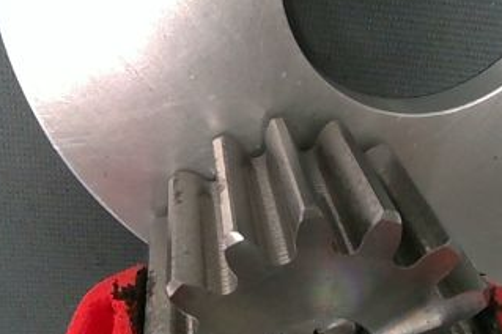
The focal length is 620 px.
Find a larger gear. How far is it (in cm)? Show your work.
Location: (317, 300)
Opposite edges: (149, 288), (481, 310)
Size in the image = √((481 − 149)² + (310 − 288)²) = 333 px
Actual size ≈ 4.5 cm
Depth = focal length × actual size / size in the image = 620 × 4.5 / 333 = 8.4 cm
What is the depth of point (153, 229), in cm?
9.9
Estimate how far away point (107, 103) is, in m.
0.095
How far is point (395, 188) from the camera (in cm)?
9.1
